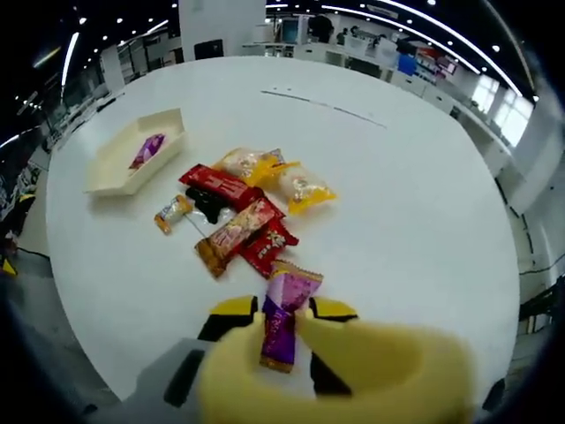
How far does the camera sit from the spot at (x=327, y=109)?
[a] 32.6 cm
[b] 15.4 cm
a
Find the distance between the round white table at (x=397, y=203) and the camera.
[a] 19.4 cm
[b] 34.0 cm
a
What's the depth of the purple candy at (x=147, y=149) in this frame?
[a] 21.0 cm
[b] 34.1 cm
a
